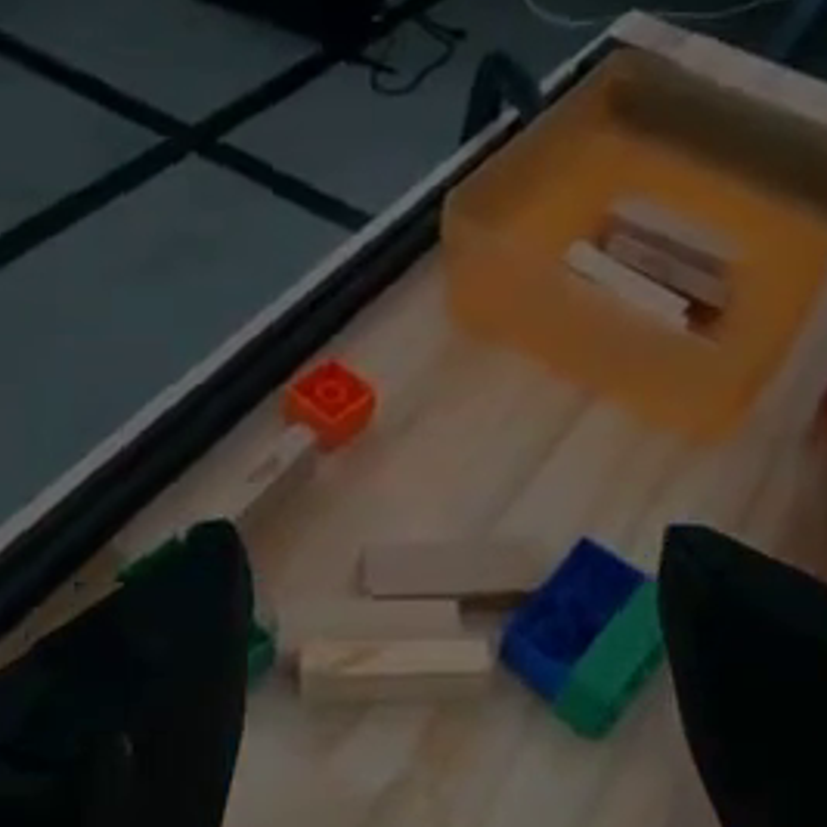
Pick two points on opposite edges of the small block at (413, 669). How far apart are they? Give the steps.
True span ≈ 7.3 cm
Edge pixels: (298, 673), (490, 668)
Span in pixels = √((490 - 298)² + (673 - 668)²) = 192 px
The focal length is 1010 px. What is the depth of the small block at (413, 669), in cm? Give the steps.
Distance from the camera = focal length × true span / span in pixels = 1010 × 7.3 / 192 = 38.4 cm
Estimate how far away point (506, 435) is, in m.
0.50
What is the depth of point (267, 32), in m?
2.47
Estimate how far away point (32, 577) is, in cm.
39.8
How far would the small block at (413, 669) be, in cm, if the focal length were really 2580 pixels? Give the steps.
Distance from the camera = focal length × true span / span in pixels = 2580 × 7.3 / 192 = 98.1 cm
